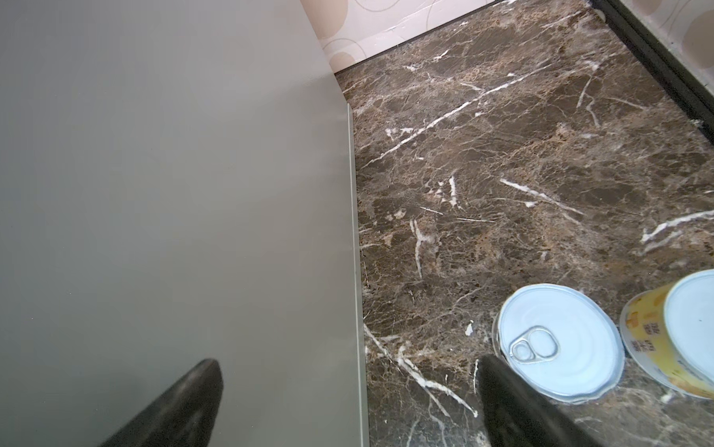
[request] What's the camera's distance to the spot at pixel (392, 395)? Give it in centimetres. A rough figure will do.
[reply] 28 centimetres
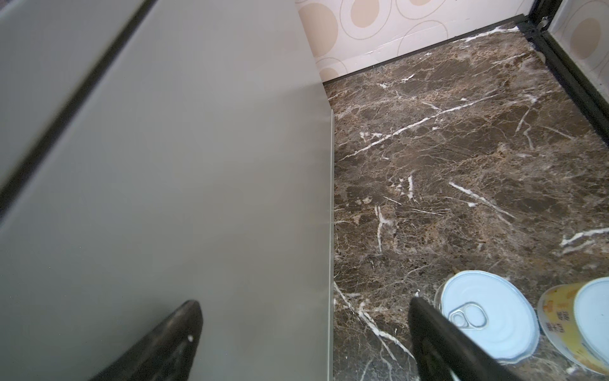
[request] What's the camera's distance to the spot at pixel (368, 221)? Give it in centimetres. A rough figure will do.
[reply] 35 centimetres
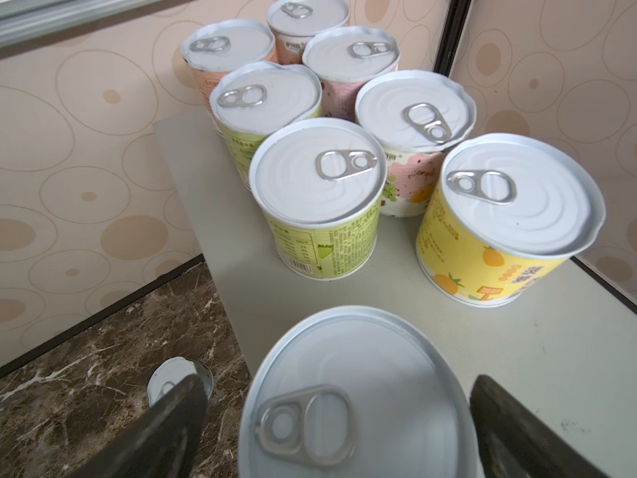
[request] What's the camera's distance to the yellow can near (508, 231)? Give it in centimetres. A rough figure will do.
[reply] 12 centimetres
